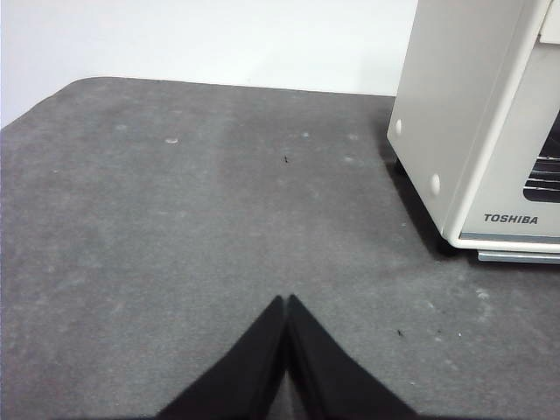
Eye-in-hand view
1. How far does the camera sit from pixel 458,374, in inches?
Depth: 9.6 in.
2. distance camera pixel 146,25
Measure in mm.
It's roughly 640 mm from the lens.
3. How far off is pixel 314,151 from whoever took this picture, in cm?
Pixel 314,151 sits about 49.6 cm away.
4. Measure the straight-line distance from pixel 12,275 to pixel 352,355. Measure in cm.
Looks like 24.3 cm.
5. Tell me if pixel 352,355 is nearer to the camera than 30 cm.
yep
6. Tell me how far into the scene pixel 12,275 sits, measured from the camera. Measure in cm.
28.5 cm.
